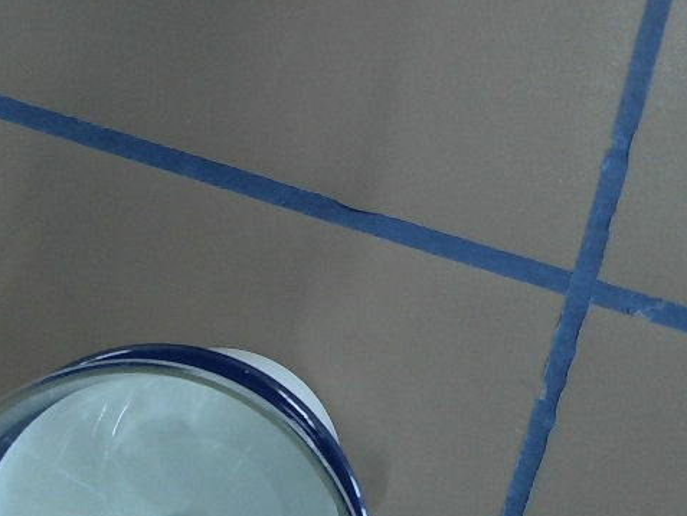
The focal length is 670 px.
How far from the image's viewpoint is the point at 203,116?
0.909ft

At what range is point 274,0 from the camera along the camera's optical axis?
0.281m

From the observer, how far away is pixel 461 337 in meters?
0.272

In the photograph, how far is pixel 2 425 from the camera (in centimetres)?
18.3

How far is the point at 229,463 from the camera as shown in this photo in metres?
0.202

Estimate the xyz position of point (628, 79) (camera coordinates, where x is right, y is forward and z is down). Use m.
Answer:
(0.115, 0.280, -0.072)

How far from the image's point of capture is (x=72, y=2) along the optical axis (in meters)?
0.280

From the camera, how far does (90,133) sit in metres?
0.276

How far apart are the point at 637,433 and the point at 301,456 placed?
5.88 inches

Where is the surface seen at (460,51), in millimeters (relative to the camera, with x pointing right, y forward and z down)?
(48, 280, -85)

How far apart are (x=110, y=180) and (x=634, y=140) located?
0.215m

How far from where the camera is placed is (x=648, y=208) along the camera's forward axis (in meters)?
0.276

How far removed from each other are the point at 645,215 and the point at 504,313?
0.068m

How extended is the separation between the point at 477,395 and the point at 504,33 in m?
0.148

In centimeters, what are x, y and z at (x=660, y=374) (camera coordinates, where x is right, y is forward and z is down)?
(12.4, 27.2, 4.6)

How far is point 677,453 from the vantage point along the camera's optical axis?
0.270 m

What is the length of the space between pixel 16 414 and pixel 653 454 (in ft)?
0.763

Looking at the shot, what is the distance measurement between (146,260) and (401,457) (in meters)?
0.131
